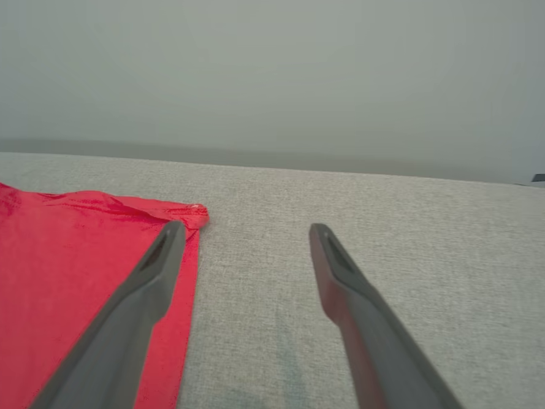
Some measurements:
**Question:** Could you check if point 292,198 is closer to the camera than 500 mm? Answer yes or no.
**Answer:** Yes

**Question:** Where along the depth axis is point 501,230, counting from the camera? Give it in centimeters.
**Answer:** Roughly 27.7 cm.

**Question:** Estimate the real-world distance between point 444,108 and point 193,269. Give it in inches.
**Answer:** It comes to 15.2 in.

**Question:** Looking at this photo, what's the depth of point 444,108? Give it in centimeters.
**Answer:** Somewhere near 41.8 cm.

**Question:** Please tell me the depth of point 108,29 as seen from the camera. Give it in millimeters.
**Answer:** About 358 mm.

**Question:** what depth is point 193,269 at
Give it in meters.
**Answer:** About 0.226 m from the camera.

